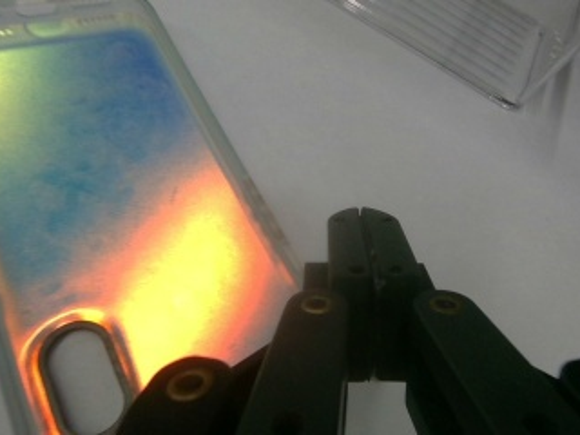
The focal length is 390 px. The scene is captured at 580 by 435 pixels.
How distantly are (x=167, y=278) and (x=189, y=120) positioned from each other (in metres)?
0.059

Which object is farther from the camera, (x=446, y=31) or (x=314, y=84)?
(x=446, y=31)

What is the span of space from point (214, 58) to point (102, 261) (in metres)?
0.091

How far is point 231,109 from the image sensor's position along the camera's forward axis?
0.150 metres

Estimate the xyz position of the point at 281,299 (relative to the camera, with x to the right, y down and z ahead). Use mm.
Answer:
(-2, 25, 121)

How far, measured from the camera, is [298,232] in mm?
132

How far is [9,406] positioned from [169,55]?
0.123 metres

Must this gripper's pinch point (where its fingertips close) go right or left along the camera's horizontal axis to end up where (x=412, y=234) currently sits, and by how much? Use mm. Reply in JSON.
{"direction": "right", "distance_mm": 27}

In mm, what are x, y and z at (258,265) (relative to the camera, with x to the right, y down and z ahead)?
(-10, 15, 124)

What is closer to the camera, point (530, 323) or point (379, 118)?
point (530, 323)

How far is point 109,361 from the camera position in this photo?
103mm

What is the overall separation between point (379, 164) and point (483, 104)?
0.252ft

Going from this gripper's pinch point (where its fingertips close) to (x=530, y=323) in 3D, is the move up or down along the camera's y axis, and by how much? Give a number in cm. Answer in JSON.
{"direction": "down", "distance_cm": 3.1}

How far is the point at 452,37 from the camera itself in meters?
0.204

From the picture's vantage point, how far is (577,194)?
174 millimetres

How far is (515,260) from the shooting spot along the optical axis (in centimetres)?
14.9

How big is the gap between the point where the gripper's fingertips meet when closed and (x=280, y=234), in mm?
28

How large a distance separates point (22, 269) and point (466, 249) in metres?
0.143

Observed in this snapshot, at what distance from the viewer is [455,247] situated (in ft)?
0.474

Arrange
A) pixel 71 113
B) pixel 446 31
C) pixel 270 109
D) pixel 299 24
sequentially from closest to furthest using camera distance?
1. pixel 71 113
2. pixel 270 109
3. pixel 299 24
4. pixel 446 31

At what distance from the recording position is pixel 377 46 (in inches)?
7.42

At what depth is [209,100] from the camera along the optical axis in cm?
15.0

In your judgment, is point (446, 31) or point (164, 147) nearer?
point (164, 147)

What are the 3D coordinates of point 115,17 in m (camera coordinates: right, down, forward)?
(-0.068, -0.078, 0.158)

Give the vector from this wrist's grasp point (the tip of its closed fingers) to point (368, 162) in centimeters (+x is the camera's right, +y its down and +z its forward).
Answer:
(1.3, -2.9, 4.1)

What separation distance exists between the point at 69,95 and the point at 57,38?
0.088 feet

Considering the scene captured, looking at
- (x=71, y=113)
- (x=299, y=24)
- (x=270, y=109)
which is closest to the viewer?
(x=71, y=113)
